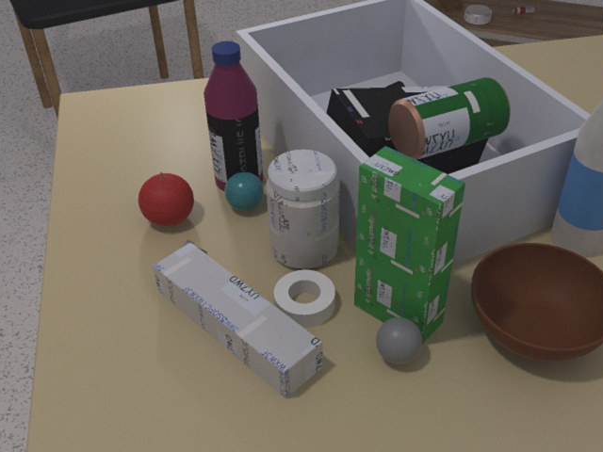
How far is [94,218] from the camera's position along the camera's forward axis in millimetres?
829

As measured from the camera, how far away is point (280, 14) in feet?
9.025

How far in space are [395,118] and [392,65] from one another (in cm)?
31.0

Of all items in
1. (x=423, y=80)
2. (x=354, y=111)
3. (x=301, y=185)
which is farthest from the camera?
(x=423, y=80)

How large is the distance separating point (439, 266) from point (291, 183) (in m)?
0.167

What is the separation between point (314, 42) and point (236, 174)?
0.253 m

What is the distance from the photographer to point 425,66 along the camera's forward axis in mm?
996

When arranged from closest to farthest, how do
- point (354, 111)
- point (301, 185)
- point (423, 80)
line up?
point (301, 185) < point (354, 111) < point (423, 80)

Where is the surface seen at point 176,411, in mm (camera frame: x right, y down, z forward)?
(-109, 162, 634)

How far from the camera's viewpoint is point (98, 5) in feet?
5.808

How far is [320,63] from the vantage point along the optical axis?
0.985 meters

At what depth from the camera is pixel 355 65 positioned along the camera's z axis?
3.330 ft

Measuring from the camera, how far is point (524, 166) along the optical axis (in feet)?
2.334

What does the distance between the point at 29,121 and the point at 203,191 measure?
1.567m

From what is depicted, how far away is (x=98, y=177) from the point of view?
887mm

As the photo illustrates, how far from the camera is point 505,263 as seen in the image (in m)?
0.714

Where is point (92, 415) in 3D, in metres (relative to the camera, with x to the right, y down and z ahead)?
(-0.181, 0.165, 0.634)

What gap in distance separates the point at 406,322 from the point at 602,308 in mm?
193

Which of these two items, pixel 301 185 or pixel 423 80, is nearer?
pixel 301 185

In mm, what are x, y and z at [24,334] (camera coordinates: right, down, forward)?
(-602, 237, 1598)

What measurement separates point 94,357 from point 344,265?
265 mm
